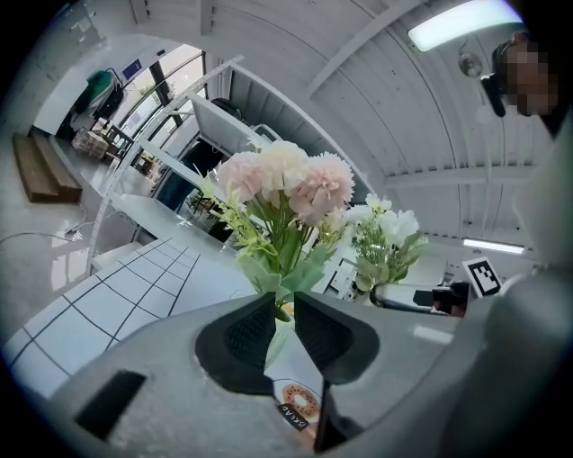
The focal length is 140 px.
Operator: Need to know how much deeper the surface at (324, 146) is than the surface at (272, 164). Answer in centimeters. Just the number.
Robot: 94.2
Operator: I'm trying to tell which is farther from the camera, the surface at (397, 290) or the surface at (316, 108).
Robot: surface at (316, 108)
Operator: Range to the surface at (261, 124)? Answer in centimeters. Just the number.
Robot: 88.9
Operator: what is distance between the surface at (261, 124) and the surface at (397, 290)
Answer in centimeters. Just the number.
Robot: 121.3
